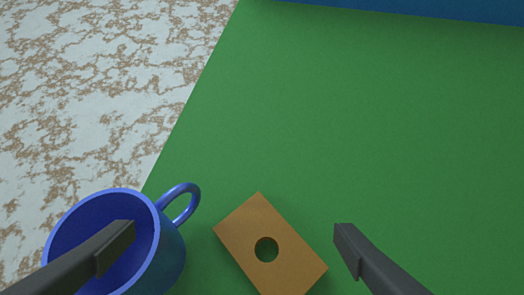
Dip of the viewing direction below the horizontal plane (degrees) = 58
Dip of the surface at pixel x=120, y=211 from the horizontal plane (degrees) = 88
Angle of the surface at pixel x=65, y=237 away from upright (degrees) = 0
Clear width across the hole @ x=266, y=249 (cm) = 2.5
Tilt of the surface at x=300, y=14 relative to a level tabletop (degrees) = 0
